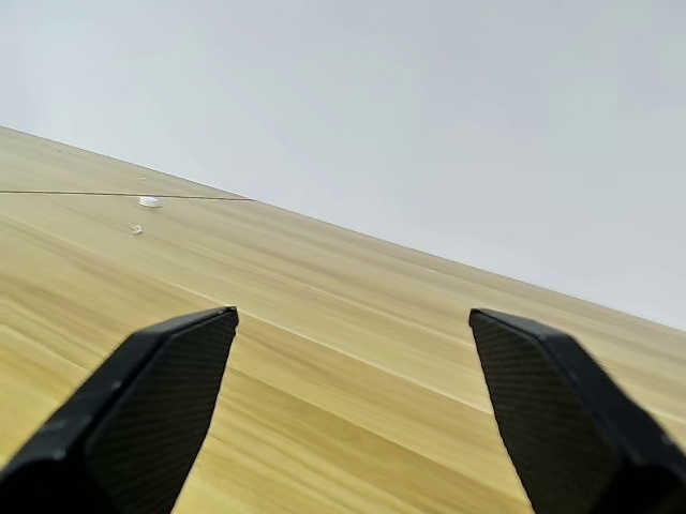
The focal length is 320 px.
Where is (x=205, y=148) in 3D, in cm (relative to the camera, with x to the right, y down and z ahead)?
(-32.1, -28.8, 72.6)

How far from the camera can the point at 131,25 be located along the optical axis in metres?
0.680

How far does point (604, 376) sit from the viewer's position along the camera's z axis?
0.190ft

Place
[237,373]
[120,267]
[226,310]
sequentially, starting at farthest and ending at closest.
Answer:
[120,267] → [237,373] → [226,310]

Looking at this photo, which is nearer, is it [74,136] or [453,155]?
[453,155]

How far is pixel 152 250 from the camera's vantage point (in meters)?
0.379

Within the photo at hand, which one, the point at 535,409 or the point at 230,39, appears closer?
the point at 535,409

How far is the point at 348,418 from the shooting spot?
213 millimetres

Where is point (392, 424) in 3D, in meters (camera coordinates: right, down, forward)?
(0.029, 0.098, 0.215)

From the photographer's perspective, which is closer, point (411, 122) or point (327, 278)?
point (327, 278)

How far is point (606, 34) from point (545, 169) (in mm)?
208

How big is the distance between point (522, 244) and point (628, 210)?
17.1cm

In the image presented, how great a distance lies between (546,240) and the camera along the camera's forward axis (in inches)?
23.78

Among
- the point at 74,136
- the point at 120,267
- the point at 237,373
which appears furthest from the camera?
the point at 74,136

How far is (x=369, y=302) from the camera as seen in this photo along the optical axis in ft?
1.261

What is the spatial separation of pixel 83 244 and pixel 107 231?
0.163 feet

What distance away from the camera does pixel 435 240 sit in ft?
2.155

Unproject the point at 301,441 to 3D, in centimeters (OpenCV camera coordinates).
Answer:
(-2.7, 9.6, 18.9)

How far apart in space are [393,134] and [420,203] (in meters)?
0.141

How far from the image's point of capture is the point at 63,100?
2.556ft

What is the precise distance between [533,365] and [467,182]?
607 mm

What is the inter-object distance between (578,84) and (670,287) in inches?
15.30

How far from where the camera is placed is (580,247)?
1.942ft
